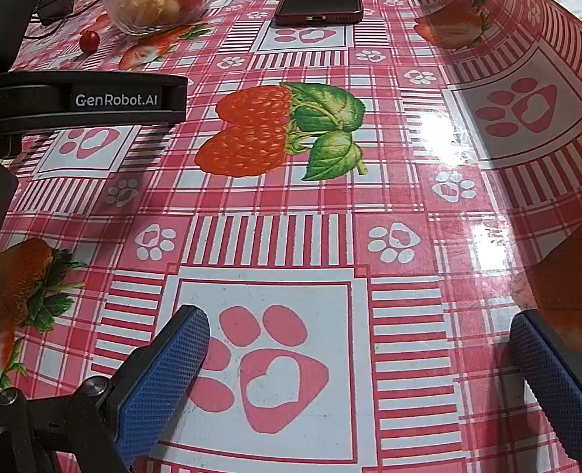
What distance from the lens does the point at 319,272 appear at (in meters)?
0.129

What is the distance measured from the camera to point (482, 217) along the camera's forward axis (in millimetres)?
131

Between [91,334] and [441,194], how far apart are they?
15.5 centimetres

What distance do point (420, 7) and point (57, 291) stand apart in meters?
0.342

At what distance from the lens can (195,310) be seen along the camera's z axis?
0.112 m

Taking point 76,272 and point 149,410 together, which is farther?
point 76,272

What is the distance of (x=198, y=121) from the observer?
192 mm

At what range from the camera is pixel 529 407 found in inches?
3.41

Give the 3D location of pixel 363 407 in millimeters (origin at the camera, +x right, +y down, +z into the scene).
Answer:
(20, 52, 99)

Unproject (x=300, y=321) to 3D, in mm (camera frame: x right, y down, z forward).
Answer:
(3, 29, 120)

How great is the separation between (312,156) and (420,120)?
0.061m

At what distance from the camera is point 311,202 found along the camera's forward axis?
148 millimetres

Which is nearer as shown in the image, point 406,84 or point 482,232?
point 482,232

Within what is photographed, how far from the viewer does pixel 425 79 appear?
19.4 centimetres

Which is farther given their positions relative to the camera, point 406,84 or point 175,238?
point 406,84

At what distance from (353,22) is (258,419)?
0.283 meters

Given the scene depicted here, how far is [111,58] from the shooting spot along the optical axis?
0.271 meters

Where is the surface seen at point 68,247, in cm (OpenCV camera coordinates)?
(-10.8, 0.7, 15.0)

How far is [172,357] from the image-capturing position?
0.308 ft

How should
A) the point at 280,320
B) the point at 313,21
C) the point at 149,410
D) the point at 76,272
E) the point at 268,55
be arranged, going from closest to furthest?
1. the point at 149,410
2. the point at 280,320
3. the point at 76,272
4. the point at 268,55
5. the point at 313,21

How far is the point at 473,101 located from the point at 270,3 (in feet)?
0.777

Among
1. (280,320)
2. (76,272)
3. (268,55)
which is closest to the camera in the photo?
(280,320)
